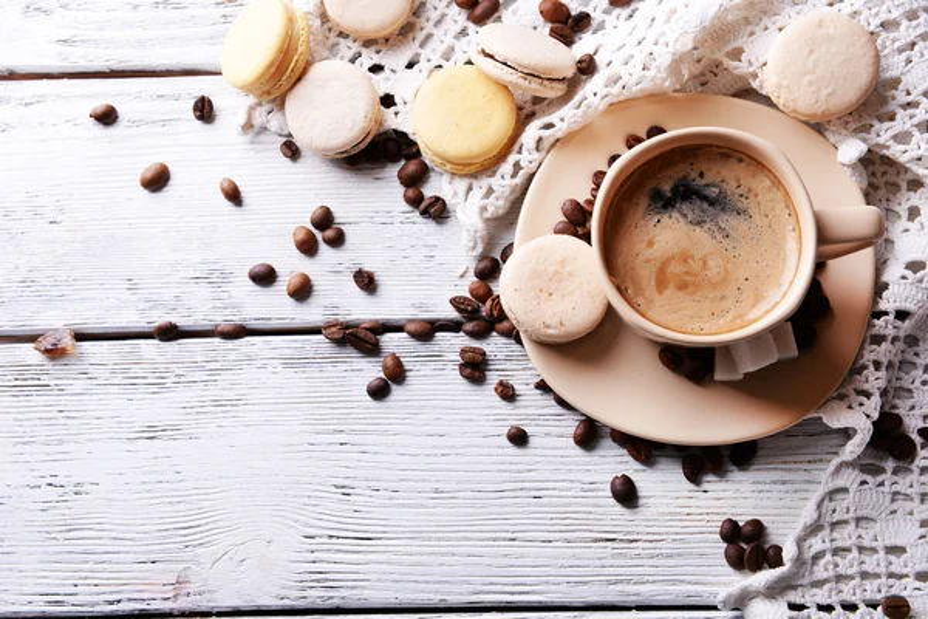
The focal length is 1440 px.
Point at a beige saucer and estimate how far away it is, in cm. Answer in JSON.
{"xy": [630, 358], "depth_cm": 58.9}
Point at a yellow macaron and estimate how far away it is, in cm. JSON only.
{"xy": [464, 119], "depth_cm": 61.0}
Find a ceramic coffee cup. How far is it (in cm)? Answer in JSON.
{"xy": [812, 229], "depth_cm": 53.2}
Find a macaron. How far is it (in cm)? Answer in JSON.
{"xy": [822, 67], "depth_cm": 58.3}
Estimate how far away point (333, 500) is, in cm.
62.9
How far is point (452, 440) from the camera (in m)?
0.630
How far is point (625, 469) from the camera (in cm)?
62.2
